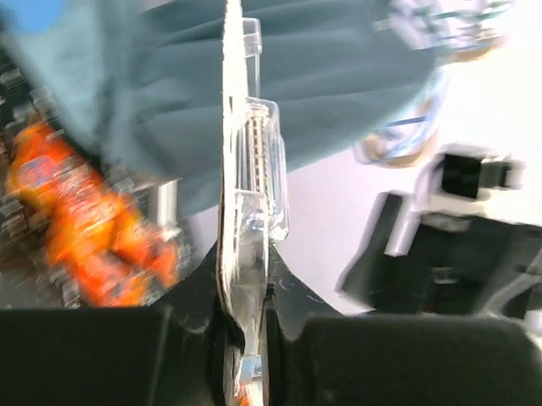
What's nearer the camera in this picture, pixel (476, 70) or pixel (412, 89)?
pixel (412, 89)
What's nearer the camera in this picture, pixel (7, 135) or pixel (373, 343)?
pixel (373, 343)
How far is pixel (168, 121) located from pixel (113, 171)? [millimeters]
about 116 mm
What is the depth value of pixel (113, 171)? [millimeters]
about 535 mm
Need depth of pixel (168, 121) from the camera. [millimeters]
about 492 mm
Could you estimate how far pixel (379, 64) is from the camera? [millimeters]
about 506 mm
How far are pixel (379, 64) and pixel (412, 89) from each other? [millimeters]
about 64 mm
